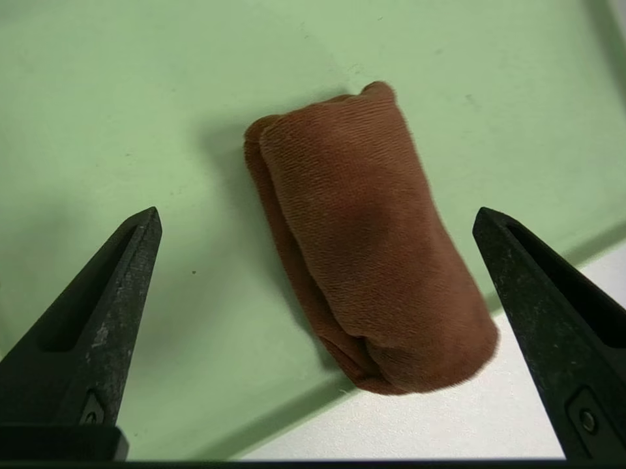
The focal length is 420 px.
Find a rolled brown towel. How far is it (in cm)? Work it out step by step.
Pixel: (368, 241)
Edge pixels: (306, 106), (430, 390)
Size in pixels = sqrt((430 - 306)^2 + (390 - 106)^2) = 310 px
Physical size ≈ 12.5 cm
Depth = focal length * physical size / size in pixels = 420 * 12.5 / 310 = 16.9 cm
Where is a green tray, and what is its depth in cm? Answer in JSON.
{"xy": [61, 129], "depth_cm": 19.2}
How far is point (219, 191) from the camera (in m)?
0.207
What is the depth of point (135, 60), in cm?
20.1
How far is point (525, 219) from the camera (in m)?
0.245
